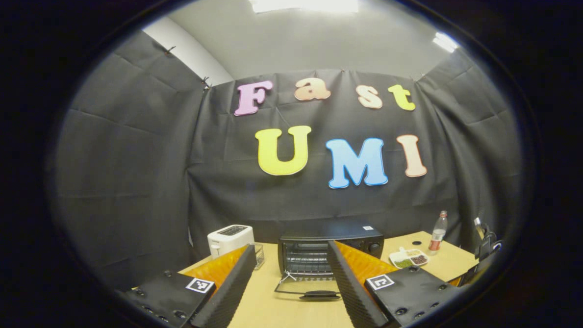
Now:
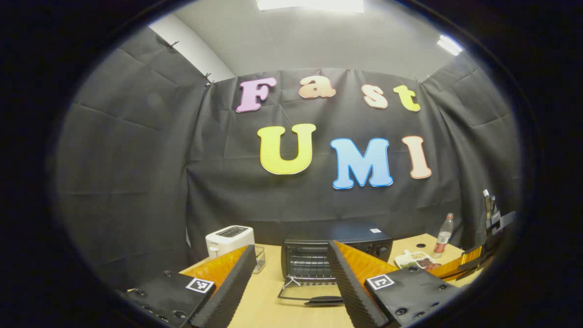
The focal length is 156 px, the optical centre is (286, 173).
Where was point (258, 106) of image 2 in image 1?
[255, 109]
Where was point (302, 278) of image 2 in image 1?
[298, 274]
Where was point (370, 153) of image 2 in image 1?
[365, 153]
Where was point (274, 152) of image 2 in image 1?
[271, 154]
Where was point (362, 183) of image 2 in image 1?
[357, 182]
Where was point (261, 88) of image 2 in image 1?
[258, 92]
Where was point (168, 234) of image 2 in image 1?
[171, 234]
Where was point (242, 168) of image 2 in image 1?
[241, 169]
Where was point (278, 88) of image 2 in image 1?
[274, 91]
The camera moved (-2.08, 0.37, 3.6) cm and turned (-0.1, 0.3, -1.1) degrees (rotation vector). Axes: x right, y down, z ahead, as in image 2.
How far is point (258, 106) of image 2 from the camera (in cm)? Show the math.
Match in image 1: (255, 109)
Lens distortion: too large to triangulate
Depth ≈ 99.3 cm
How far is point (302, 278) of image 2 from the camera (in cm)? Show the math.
Match in image 1: (298, 274)
Lens distortion: too large to triangulate
Depth ≈ 43.0 cm
